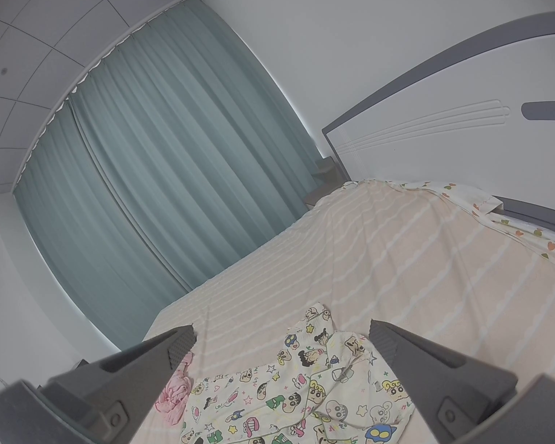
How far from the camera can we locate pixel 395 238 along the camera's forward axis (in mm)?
453

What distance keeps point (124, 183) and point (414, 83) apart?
2.056 m

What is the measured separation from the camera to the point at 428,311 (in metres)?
0.284

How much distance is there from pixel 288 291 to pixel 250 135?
1.320m

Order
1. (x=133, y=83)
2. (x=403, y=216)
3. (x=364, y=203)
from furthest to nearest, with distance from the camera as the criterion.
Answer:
1. (x=133, y=83)
2. (x=364, y=203)
3. (x=403, y=216)

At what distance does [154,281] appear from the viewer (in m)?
1.590

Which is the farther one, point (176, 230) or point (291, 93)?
point (176, 230)

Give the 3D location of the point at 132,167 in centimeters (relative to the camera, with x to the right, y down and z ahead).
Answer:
(-128.5, -50.5, 138.8)

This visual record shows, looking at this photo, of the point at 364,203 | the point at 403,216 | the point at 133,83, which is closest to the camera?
the point at 403,216

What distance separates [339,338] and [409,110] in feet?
2.433

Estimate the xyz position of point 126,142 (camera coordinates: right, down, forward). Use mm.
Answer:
(-1354, -734, 1336)

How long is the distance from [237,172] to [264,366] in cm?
140.4

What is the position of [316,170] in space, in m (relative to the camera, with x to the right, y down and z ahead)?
(0.358, -0.468, 1.671)

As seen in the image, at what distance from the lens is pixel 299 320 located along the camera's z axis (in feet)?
1.723

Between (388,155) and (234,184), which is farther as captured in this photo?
(234,184)

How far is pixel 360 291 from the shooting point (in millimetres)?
466

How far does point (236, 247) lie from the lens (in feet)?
5.413

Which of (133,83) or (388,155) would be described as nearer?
(388,155)

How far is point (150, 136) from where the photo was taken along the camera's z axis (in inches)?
53.88

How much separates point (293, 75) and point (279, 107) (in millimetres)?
378

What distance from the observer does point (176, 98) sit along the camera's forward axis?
4.378ft

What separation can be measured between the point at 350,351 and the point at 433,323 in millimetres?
178

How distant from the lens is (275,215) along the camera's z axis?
1.661m
